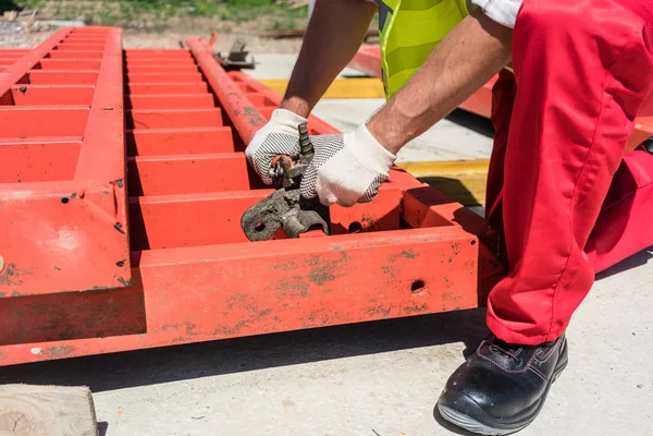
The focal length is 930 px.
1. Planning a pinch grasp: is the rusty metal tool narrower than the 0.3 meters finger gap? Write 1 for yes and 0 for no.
1
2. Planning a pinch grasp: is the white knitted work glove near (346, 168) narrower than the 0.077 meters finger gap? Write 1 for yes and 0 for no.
0
